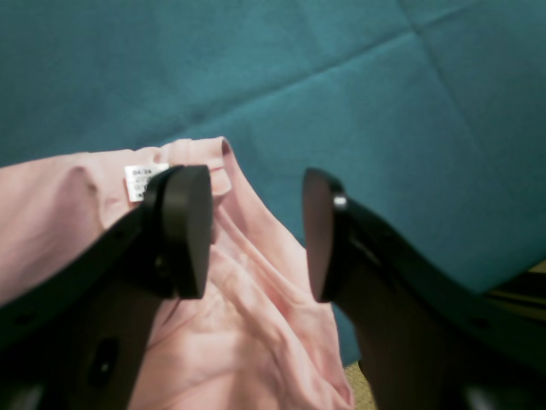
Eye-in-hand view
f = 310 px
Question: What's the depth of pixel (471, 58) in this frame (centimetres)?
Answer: 22.2 cm

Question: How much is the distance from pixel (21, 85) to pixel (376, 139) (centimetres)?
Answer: 22.8 cm

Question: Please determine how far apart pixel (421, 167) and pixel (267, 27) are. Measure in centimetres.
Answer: 13.8 cm

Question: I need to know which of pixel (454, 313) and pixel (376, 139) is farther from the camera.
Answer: Pixel (376, 139)

